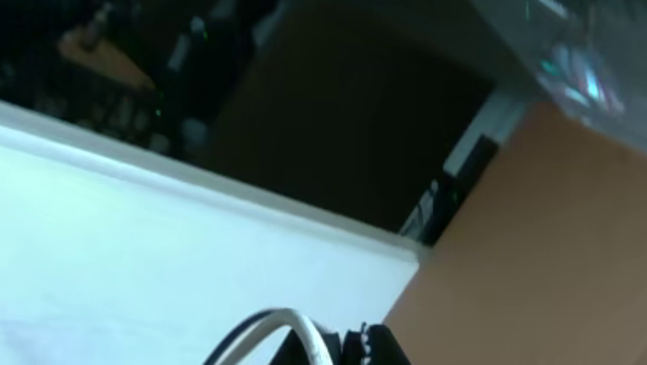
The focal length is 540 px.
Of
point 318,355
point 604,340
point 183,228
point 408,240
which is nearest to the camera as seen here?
point 318,355

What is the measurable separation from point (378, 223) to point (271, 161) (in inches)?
10.88

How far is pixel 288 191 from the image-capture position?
3.198 ft

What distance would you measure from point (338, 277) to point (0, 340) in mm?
541

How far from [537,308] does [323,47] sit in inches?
25.16

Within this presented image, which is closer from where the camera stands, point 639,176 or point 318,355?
point 318,355

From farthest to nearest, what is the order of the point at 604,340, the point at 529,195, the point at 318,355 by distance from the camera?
1. the point at 529,195
2. the point at 604,340
3. the point at 318,355

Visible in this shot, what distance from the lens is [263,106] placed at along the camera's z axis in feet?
3.268

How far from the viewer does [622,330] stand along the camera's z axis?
89.2 centimetres

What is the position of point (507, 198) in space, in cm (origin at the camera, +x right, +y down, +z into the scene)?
(36.5, 3.1, 106.7)

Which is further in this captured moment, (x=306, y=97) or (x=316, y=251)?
(x=306, y=97)

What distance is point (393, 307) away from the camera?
117.9cm

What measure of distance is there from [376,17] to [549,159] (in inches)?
18.45

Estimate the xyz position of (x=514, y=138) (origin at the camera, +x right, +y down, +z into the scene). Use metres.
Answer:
(0.387, -0.090, 1.086)

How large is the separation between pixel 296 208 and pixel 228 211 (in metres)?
0.146

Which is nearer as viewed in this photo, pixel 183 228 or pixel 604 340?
pixel 183 228

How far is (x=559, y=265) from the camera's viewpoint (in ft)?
3.196

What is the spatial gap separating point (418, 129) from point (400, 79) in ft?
0.396

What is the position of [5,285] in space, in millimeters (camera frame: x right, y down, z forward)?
(-351, 113, 613)

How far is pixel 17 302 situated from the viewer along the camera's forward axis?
0.633 meters

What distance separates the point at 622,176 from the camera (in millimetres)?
930

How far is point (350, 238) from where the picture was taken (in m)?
0.977

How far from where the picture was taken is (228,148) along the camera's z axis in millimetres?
951
